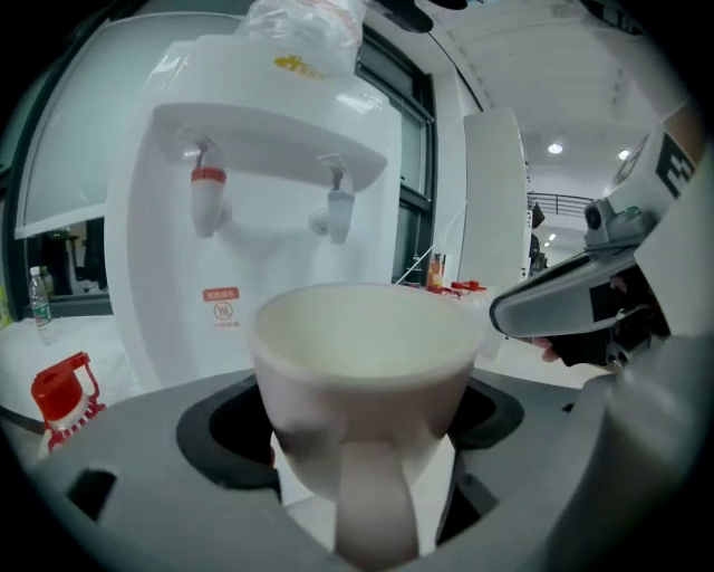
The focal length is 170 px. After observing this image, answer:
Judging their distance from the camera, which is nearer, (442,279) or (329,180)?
(329,180)

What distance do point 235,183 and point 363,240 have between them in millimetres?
150

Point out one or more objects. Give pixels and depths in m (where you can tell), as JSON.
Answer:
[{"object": "white tap", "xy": [334, 210], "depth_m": 0.174}, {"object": "red tap", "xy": [206, 191]}, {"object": "white water dispenser", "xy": [263, 189]}]

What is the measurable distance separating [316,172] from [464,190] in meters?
1.334

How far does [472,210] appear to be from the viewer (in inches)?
39.77

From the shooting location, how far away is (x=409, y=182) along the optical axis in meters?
1.131

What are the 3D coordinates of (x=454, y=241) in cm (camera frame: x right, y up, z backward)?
(70.9, 32.5, -111.9)

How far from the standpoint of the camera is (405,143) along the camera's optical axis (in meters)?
1.019

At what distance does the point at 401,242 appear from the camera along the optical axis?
134.7cm

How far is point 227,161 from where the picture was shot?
0.102 m

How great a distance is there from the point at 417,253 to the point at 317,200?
1.316 metres

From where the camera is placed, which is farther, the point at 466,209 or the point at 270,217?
the point at 466,209

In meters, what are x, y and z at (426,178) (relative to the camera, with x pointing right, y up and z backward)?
(0.552, 0.869, -1.167)

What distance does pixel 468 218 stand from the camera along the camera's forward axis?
3.423ft

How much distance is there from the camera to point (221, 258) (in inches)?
5.03

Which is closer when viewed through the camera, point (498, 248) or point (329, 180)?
point (329, 180)

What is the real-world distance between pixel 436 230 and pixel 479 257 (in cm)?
38.9

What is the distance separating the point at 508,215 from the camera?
0.827m
